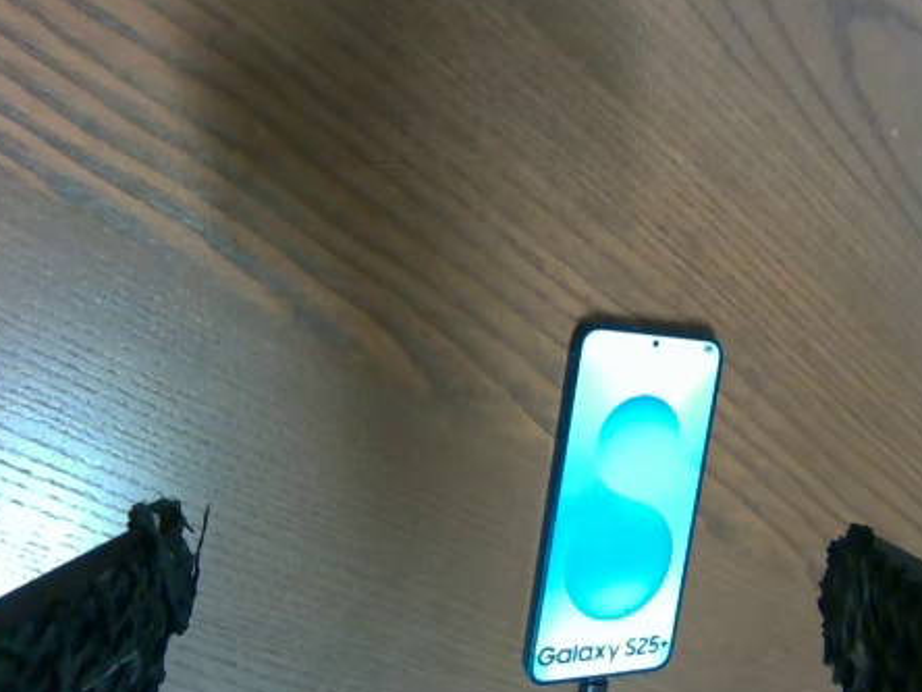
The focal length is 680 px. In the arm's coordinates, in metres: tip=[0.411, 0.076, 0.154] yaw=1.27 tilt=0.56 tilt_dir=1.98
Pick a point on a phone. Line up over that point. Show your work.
Phone: pixel (642, 368)
Spot straight below the gripper: (308, 383)
Gap right in the image ≈ 0.137 m
Gap up in the image ≈ -0.002 m
Image right, in the arm's axes = (cos(yaw), sin(yaw)) = (cos(1.27), sin(1.27)) = (0.296, 0.955)
Image up, in the arm's axes = (-sin(yaw), cos(yaw)) = (-0.955, 0.296)
Move = gap right * image right + gap up * image up = 0.137 * (0.296, 0.955) + (-0.002) * (-0.955, 0.296) = (0.042, 0.130) m
Target = tip + move = (0.411, 0.076) + (0.042, 0.130) = (0.453, 0.206) m
Length of the move = sqrt(0.042^2 + 0.130^2) = 0.137 m
Lined up already (within 0.02 m)? 0.137 >= 0.02, so no
